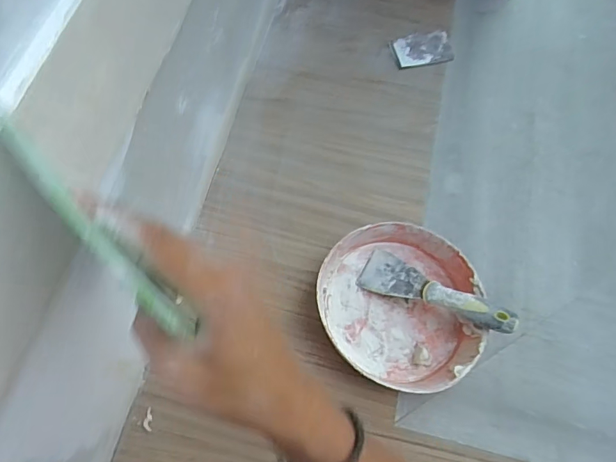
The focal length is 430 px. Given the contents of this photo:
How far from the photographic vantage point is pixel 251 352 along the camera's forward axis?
0.225 m

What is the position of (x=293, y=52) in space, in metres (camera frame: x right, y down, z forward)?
(-0.026, -0.309, 0.739)

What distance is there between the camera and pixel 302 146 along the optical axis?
0.666 meters

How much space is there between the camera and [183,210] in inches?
20.74

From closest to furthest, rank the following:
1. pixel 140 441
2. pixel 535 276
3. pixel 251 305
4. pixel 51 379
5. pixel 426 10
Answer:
pixel 251 305, pixel 51 379, pixel 140 441, pixel 535 276, pixel 426 10

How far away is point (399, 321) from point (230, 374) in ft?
1.284

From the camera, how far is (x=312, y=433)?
0.241 m

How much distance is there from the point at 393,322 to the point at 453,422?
135 millimetres

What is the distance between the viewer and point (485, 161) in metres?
0.685

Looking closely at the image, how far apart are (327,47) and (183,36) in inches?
15.61

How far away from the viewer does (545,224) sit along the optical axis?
64.5 centimetres

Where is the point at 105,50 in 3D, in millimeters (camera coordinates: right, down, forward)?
(-128, -114, 265)

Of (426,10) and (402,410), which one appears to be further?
(426,10)

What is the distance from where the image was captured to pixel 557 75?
74.0 centimetres

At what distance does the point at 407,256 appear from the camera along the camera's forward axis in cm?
61.3

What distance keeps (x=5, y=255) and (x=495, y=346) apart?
550 millimetres

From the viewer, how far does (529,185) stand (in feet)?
2.215

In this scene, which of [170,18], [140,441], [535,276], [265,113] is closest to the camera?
[170,18]

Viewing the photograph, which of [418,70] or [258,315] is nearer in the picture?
[258,315]

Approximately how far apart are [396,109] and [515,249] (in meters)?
0.282

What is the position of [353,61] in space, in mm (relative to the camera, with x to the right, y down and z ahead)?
(76, -287, 732)

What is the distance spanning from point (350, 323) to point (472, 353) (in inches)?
5.87

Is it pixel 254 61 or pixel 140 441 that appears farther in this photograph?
pixel 254 61
